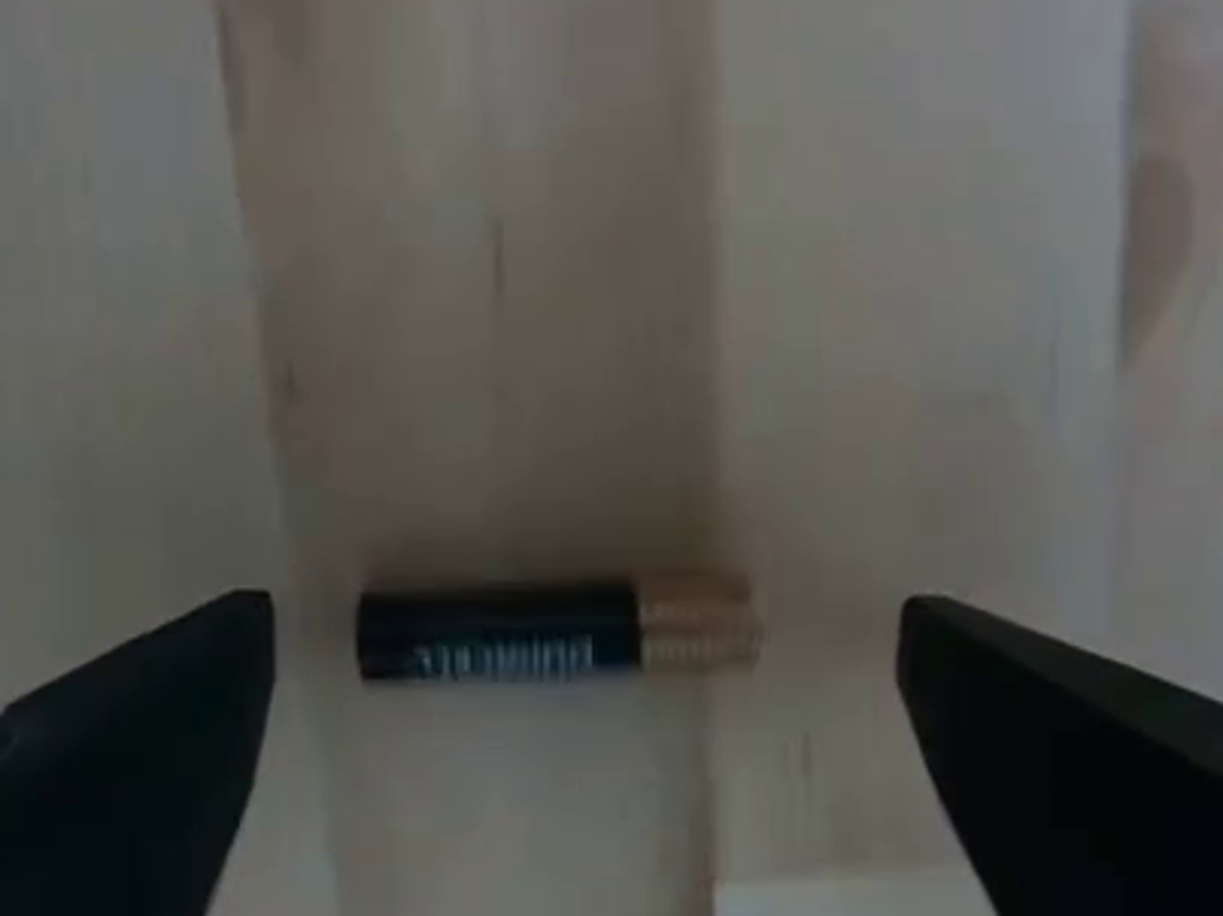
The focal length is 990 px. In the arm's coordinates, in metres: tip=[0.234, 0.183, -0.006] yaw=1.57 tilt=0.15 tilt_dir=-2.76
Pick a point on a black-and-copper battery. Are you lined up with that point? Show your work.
Black-and-copper battery: pixel (641, 623)
Spot straight below the gripper: (586, 627)
Error right in the image ~ 0.006 m
Error up in the image ~ 0.001 m
Image right, in the arm's axes = (cos(yaw), sin(yaw)) = (cos(1.57), sin(1.57)) = (0.001, 1.000)
Image up, in the arm's axes = (-sin(yaw), cos(yaw)) = (-1.000, 0.001)
Move = error right * image right + error up * image up = 0.006 * (0.001, 1.000) + 0.001 * (-1.000, 0.001) = (-0.001, 0.006) m
Target = tip + move = (0.234, 0.183) + (-0.001, 0.006) = (0.233, 0.189) m
Length of the move = sqrt((-0.001)**2 + 0.006**2) = 0.006 m
Lined up (within 0.02 m)? 0.006 < 0.02, so yes
